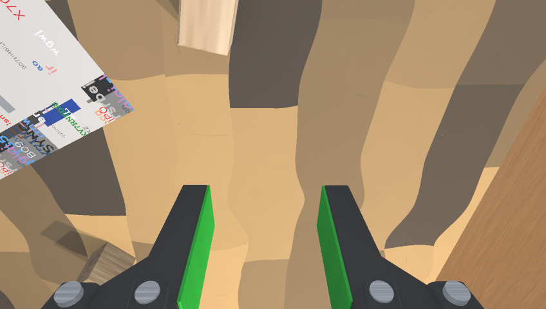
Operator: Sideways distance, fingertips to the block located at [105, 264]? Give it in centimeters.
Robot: 15.9 cm to the left
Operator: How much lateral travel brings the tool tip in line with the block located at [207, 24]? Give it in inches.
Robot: 1.3 in to the left
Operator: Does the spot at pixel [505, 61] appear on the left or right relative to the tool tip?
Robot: Right
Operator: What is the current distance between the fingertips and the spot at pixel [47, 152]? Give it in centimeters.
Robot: 23.8 cm
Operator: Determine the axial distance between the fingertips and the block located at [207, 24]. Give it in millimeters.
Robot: 106 mm
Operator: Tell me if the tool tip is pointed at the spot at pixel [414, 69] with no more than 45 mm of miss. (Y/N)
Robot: N
